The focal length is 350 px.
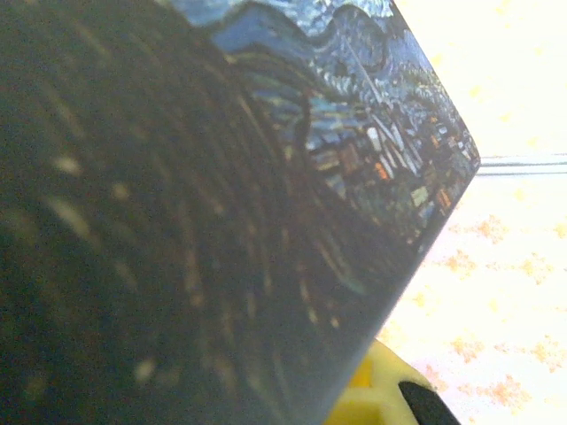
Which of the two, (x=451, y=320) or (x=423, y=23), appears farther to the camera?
(x=451, y=320)

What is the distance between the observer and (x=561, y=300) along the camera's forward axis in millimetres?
592

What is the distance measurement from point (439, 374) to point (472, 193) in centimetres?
35.1

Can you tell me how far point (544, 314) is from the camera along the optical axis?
0.591m

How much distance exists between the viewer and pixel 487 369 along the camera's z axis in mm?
584

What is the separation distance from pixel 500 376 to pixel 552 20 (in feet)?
1.739

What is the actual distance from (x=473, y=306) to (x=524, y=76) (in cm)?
38.8

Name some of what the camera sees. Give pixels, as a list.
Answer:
- blue starry-night box (265, 221)

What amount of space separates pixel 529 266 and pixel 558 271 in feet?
0.144

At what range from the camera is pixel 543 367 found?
56.6 centimetres

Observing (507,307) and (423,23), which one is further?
(507,307)

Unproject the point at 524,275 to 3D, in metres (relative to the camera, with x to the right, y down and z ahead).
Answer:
(0.442, 0.112, 0.621)

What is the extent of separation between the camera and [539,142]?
24.66 inches

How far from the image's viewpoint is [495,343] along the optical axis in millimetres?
595

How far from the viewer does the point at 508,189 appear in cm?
68.0

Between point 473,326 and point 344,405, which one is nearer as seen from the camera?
point 344,405

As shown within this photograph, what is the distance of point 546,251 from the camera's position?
0.625m

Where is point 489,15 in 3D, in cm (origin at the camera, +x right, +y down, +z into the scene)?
(25.4, -23.9, 41.7)
